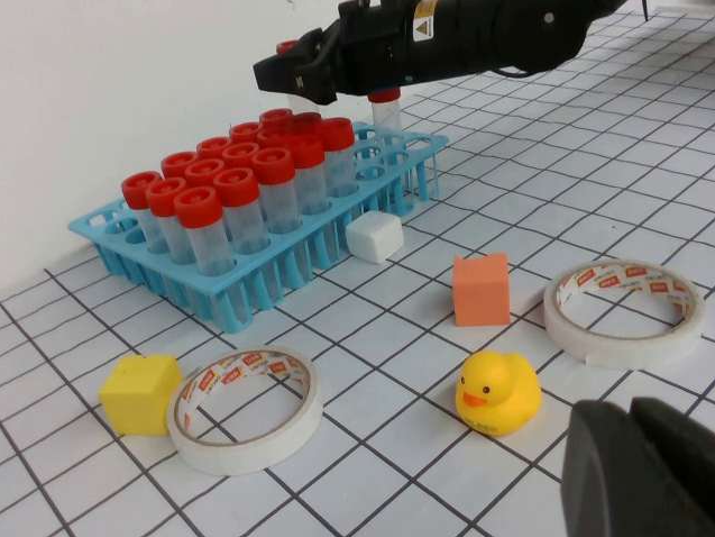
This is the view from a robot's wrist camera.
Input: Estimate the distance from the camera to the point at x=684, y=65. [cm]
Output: 89.6 cm
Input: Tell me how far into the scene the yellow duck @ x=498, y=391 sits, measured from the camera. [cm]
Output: 37.5 cm
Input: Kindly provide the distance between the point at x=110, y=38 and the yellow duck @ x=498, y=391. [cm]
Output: 47.5 cm
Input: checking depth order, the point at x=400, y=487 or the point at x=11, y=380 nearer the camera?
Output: the point at x=400, y=487
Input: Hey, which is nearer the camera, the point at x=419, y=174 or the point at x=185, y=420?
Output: the point at x=185, y=420
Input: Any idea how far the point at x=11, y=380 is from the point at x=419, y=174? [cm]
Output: 37.4 cm
